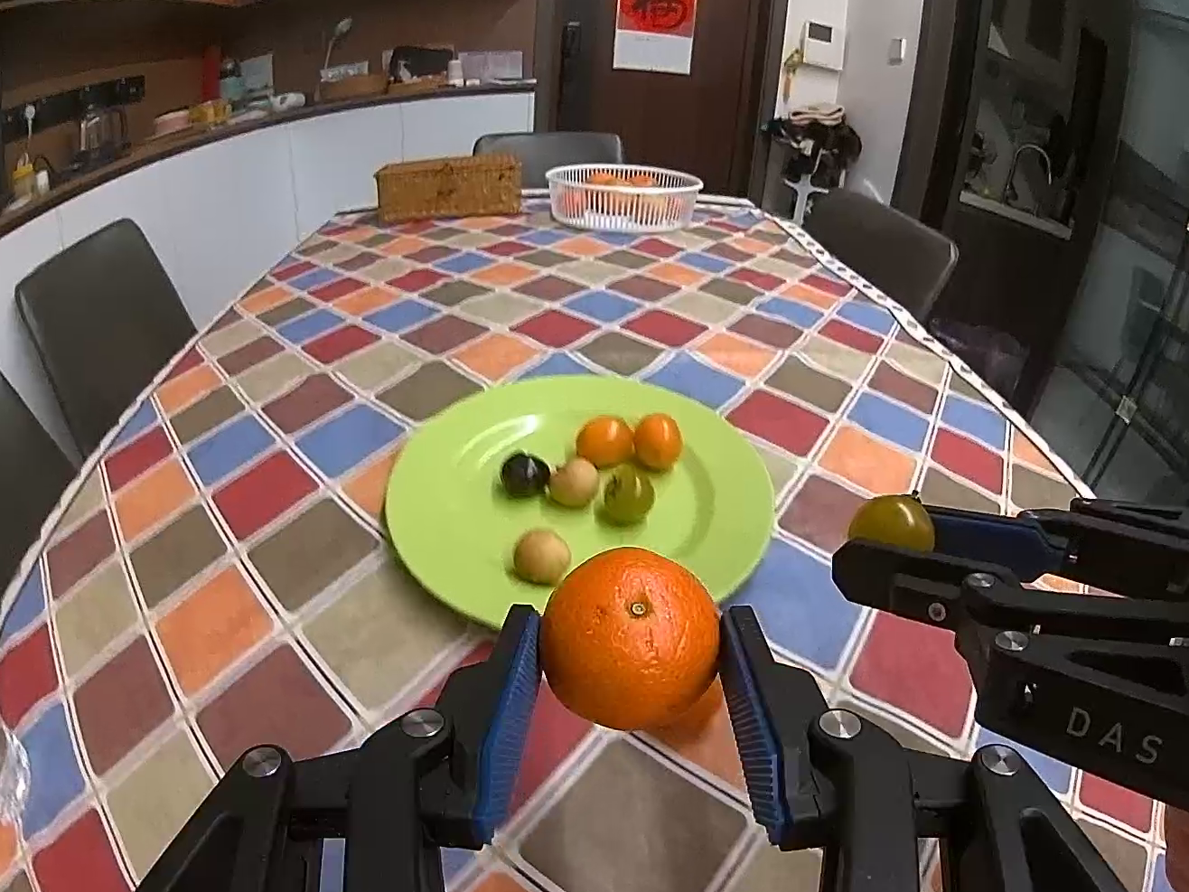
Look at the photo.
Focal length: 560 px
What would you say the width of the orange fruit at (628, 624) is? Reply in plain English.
roughly 36 mm
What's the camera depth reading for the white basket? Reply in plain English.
Close to 794 mm.
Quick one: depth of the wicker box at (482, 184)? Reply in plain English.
I'd say 814 mm.
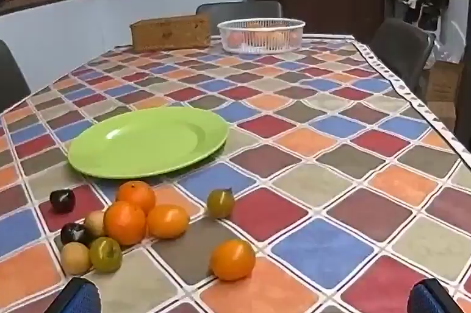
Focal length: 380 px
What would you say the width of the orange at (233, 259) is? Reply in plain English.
roughly 34 mm
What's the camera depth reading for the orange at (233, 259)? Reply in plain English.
Close to 276 mm.
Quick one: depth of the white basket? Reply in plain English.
I'd say 992 mm.
